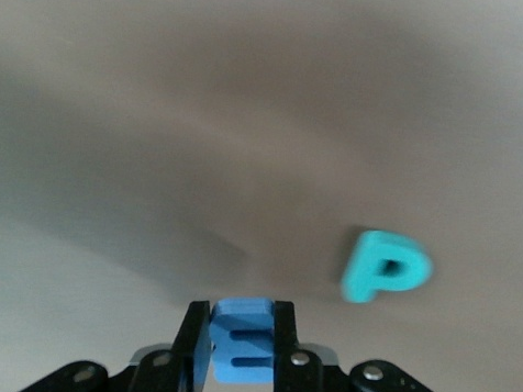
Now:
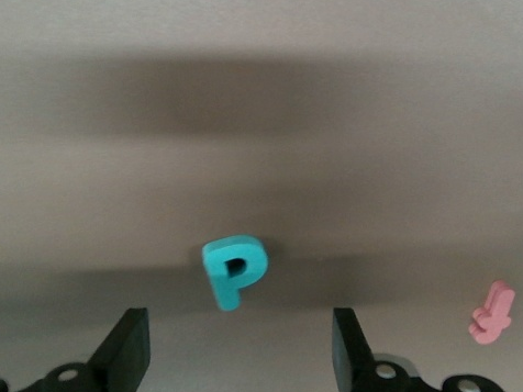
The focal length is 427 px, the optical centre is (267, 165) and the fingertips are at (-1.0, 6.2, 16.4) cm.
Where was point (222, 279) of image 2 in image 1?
[368, 272]
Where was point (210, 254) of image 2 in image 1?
[373, 243]
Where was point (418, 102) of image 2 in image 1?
out of view
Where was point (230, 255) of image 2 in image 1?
[393, 255]
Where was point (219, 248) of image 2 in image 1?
[385, 243]
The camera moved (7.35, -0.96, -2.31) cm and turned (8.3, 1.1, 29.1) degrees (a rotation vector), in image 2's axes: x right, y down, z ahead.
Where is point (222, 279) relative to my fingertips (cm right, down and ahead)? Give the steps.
Same point in image 1: (368, 272)
Lens distortion: small
Corrected for the turn = (368, 272) rotated by (-8.3, -1.1, -29.1) degrees = (420, 273)
Disparity in x = 420 - 222 = 198 px
Pixels from centre = 420 - 267 = 153 px
Depth = (focal length · move right - pixels from centre · move ahead) / disparity = (427 · 7.35 - 153 · (-2.31)) / 198 = (3138.45 - (-353.43)) / 198 = 3491.88 / 198 = 17.6 cm
Right of the camera = (x - centre x) · depth / focal length = (222 - 267) · 17.6 / 427 = -1.9 cm
Down from the camera = (y - centre y) · depth / focal length = (279 - 165) · 17.6 / 427 = 4.7 cm
From the fingertips = (right, down, depth) - fingertips = (-1.9, 4.7, 17.6) - (-1.0, 6.2, 16.4) = (-0.9, -1.5, 1.2) cm
Between the fingers? maybe
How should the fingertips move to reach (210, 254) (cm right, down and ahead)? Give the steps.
Same point in image 1: (373, 243)
Lens distortion: small
Corrected for the turn = (373, 243) rotated by (-8.3, -1.1, -29.1) degrees = (408, 244)
Disparity in x = 408 - 210 = 198 px
Pixels from centre = 408 - 267 = 141 px
Depth = (focal length · move right - pixels from centre · move ahead) / disparity = (427 · 7.35 - 141 · (-2.31)) / 198 = (3138.45 - (-325.71)) / 198 = 3464.16 / 198 = 17.5 cm
Right of the camera = (x - centre x) · depth / focal length = (210 - 267) · 17.5 / 427 = -2.3 cm
Down from the camera = (y - centre y) · depth / focal length = (254 - 165) · 17.5 / 427 = 3.6 cm
From the fingertips = (right, down, depth) - fingertips = (-2.3, 3.6, 17.5) - (-1.0, 6.2, 16.4) = (-1.3, -2.6, 1.1) cm
Between the fingers? no
